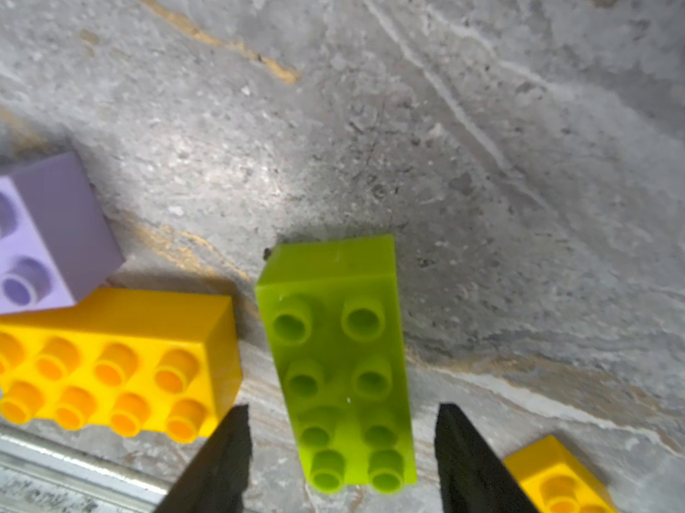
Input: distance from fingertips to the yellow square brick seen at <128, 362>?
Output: 5.9 cm
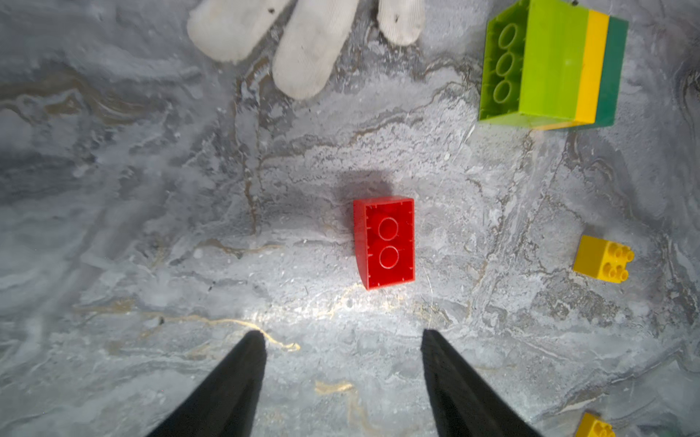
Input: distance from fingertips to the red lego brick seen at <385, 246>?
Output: 6.0 cm
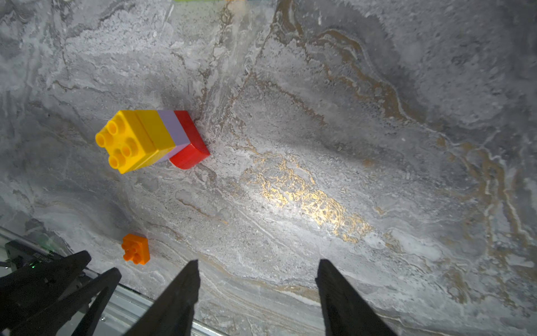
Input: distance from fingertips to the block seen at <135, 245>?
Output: 21.7 cm
